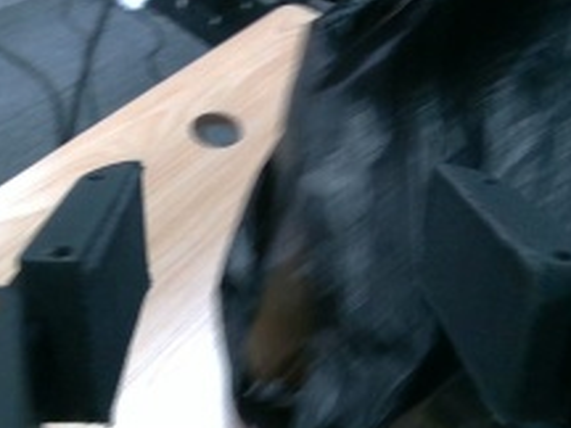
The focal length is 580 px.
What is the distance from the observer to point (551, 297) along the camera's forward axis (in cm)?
7.8

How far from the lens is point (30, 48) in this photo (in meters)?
1.56

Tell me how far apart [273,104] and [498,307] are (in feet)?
1.72

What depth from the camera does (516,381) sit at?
0.272 ft

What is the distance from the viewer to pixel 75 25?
1.67 metres

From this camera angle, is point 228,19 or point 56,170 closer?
point 56,170

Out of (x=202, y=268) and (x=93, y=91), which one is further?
(x=93, y=91)

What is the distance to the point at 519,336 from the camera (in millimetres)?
82

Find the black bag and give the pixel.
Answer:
(487, 146)

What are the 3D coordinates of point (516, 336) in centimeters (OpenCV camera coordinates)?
(3.2, 1.7, 8.2)

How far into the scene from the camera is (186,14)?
69.35 inches

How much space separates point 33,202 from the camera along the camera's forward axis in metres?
0.46

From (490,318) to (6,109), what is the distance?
4.997 feet

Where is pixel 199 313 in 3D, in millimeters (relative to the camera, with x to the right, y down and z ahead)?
(-64, 74, 424)

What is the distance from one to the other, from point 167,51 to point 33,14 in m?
0.42

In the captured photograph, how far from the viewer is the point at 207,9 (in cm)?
177.6

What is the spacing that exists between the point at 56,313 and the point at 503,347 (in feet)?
0.21

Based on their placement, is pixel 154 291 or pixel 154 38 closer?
pixel 154 291
